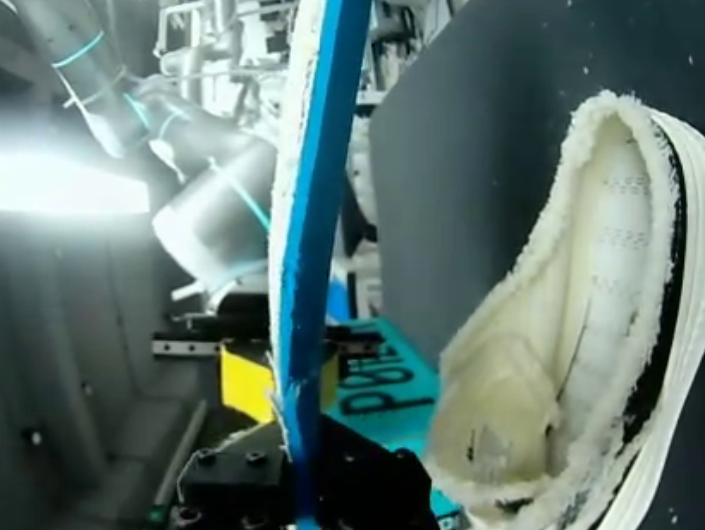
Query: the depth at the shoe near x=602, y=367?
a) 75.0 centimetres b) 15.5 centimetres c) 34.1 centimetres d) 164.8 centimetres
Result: b
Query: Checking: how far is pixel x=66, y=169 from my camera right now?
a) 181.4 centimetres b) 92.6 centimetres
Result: a
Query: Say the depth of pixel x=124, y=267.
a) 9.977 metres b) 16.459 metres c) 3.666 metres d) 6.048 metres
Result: c
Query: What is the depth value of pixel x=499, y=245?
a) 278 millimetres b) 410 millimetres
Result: a
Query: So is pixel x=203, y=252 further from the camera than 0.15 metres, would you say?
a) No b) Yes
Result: b
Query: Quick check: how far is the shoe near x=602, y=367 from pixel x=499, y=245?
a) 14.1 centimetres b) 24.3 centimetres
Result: a
